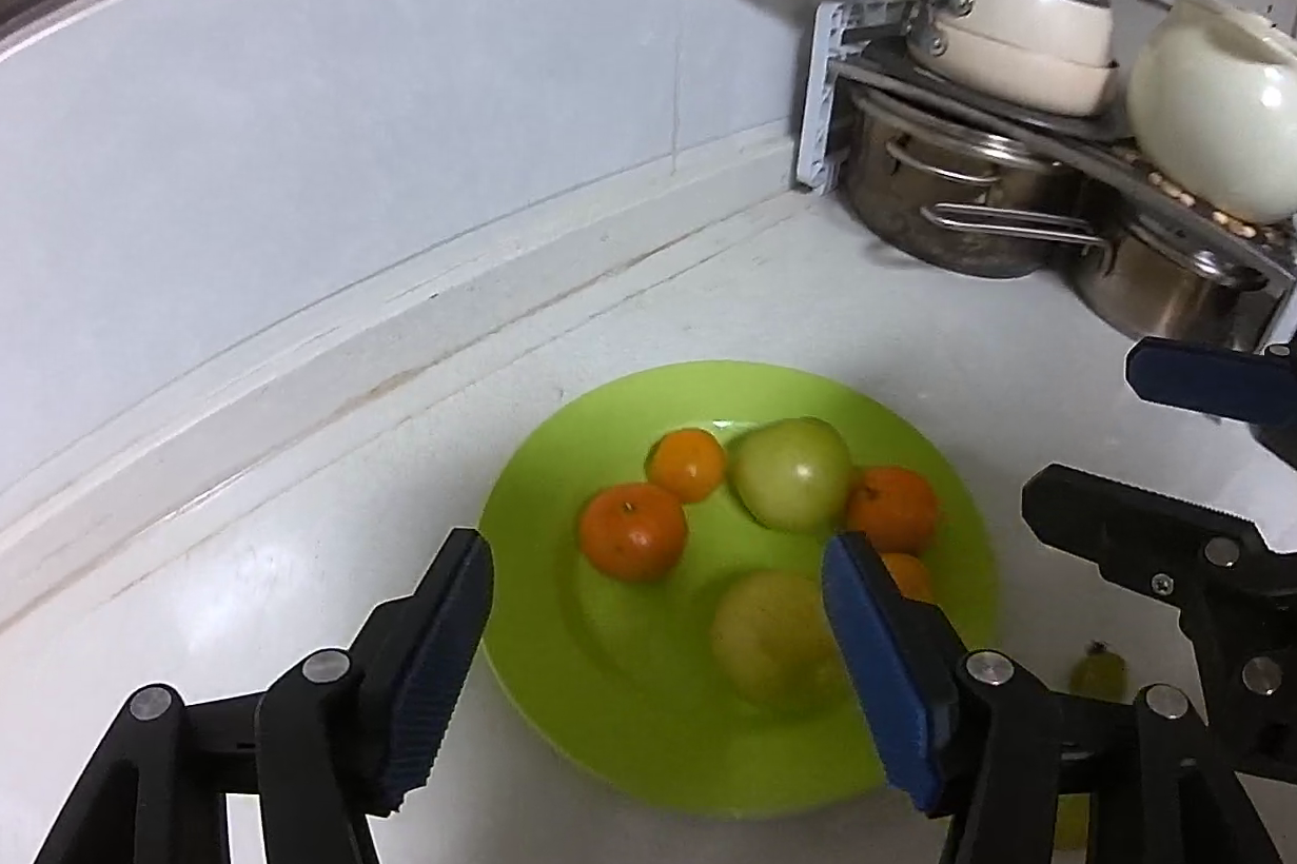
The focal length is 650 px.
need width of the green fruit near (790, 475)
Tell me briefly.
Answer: Measured across, the green fruit near (790, 475) comes to 5.0 centimetres.
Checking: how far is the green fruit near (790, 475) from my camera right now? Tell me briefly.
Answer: The camera is separated from the green fruit near (790, 475) by 25.4 centimetres.
